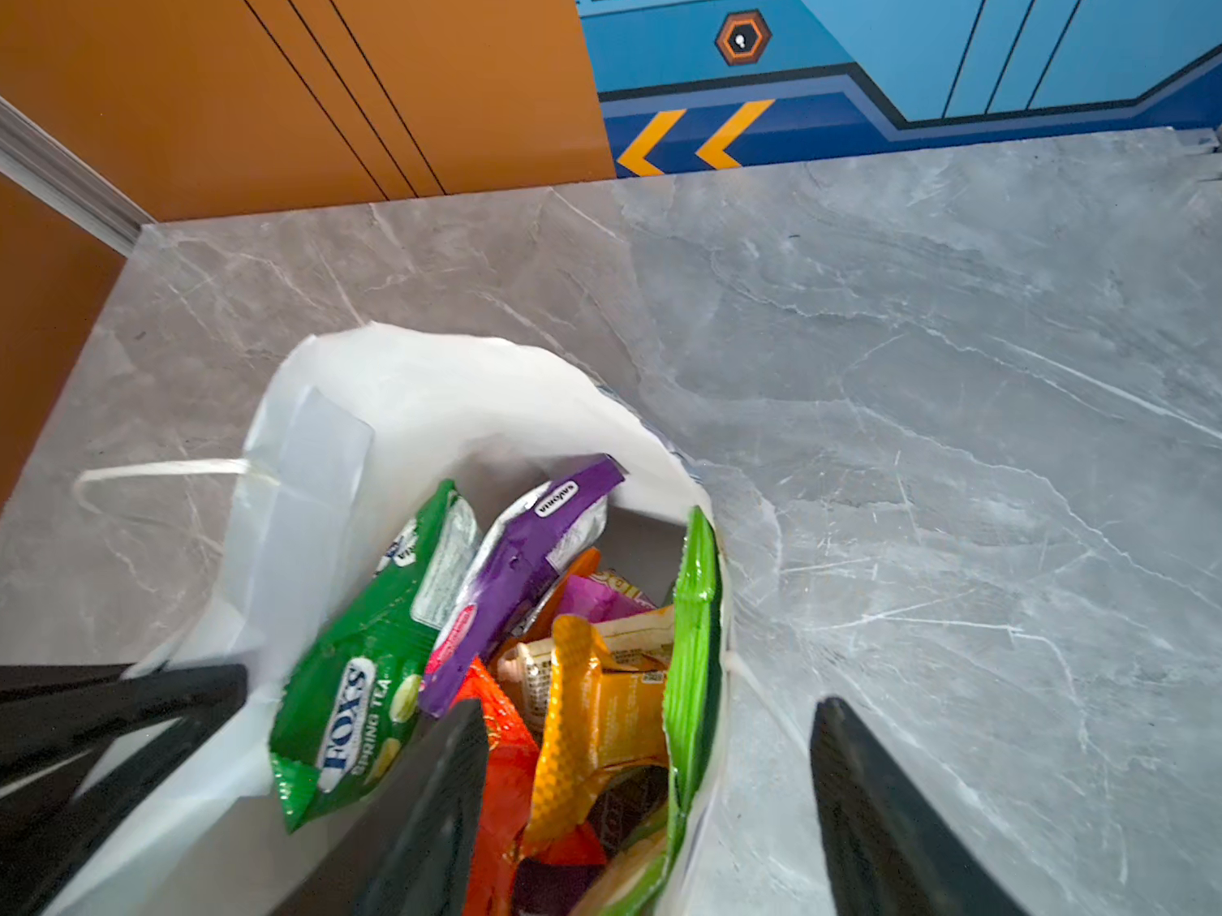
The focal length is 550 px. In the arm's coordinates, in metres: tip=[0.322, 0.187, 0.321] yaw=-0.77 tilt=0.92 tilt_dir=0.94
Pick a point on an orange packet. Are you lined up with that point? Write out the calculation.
Orange packet: at (608, 698)
Going straight down, the gripper lands at: (691, 707)
Error right in the image ~ -0.036 m
Error up in the image ~ 0.003 m
Image right, in the arm's axes = (cos(yaw), sin(yaw)) = (cos(-0.77), sin(-0.77)) = (0.718, -0.696)
Image up, in the arm's axes = (-sin(yaw), cos(yaw)) = (0.696, 0.718)
Move = error right * image right + error up * image up = -0.036 * (0.718, -0.696) + 0.003 * (0.696, 0.718) = (-0.024, 0.027) m
New position = tip + move = (0.322, 0.187) + (-0.024, 0.027) = (0.298, 0.214) m
Length of the move = sqrt((-0.024)**2 + 0.027**2) = 0.036 m
Lined up (within 0.02 m)? 0.036 >= 0.02, so no
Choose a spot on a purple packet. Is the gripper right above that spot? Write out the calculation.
Purple packet: at (553, 522)
Going straight down, the gripper lands at: (691, 707)
Error right in the image ~ -0.074 m
Error up in the image ~ 0.078 m
Image right, in the arm's axes = (cos(yaw), sin(yaw)) = (cos(-0.77), sin(-0.77)) = (0.718, -0.696)
Image up, in the arm's axes = (-sin(yaw), cos(yaw)) = (0.696, 0.718)
Move = error right * image right + error up * image up = -0.074 * (0.718, -0.696) + 0.078 * (0.696, 0.718) = (0.001, 0.108) m
New position = tip + move = (0.322, 0.187) + (0.001, 0.108) = (0.323, 0.295) m
Length of the move = sqrt(0.001**2 + 0.108**2) = 0.108 m
Lined up (within 0.02 m)? 0.108 >= 0.02, so no
